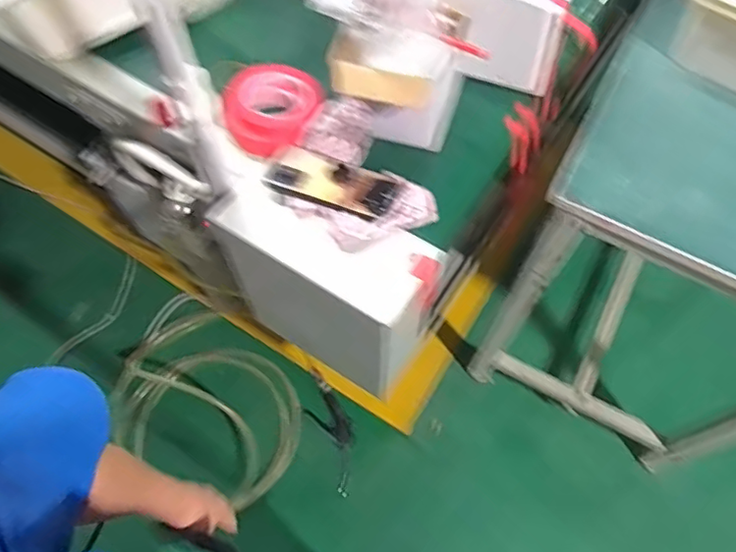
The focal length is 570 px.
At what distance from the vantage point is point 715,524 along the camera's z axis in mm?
1240

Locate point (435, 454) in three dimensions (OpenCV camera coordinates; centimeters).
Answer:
(16.1, 42.0, 134.8)

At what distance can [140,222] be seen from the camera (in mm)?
1197

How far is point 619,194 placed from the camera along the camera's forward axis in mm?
755

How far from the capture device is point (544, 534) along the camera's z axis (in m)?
1.293

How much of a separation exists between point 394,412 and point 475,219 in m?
0.563

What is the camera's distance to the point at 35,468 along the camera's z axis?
0.323m

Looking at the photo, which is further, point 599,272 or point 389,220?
point 599,272

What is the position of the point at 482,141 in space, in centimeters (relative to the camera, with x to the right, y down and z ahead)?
(17.6, -20.5, 87.0)

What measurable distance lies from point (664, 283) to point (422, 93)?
97.3 cm

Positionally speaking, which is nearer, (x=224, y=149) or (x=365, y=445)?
(x=224, y=149)

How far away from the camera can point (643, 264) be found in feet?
4.541

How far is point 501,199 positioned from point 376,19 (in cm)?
42.3

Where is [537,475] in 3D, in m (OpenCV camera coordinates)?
(0.402, 0.472, 1.339)

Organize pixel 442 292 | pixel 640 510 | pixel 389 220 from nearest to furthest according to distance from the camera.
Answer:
pixel 389 220 → pixel 442 292 → pixel 640 510

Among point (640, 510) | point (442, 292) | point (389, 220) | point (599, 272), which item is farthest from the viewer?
point (599, 272)

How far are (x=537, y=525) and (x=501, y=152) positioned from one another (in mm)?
890

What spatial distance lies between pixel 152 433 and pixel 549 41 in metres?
1.201

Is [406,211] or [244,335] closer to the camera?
[406,211]

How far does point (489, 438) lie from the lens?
137.2cm

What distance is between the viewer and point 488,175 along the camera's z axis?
2.971 feet

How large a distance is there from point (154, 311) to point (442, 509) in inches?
33.15

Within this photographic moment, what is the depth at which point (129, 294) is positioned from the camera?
143.7 centimetres
